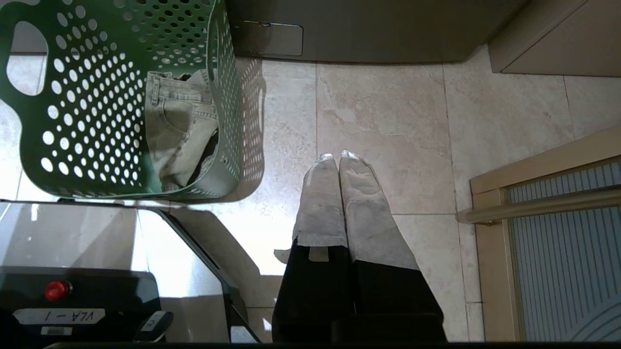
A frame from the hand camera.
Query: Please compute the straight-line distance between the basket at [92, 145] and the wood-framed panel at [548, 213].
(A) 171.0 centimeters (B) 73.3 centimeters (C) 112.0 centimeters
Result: (B)
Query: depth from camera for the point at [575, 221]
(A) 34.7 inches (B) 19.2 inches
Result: (B)
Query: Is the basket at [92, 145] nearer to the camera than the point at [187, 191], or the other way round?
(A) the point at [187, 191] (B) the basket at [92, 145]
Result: (A)
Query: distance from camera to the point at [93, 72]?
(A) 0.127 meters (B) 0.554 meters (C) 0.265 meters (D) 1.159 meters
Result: (B)
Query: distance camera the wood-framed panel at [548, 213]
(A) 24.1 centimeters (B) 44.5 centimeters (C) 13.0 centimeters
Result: (B)
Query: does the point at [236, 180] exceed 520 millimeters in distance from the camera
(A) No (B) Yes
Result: (B)
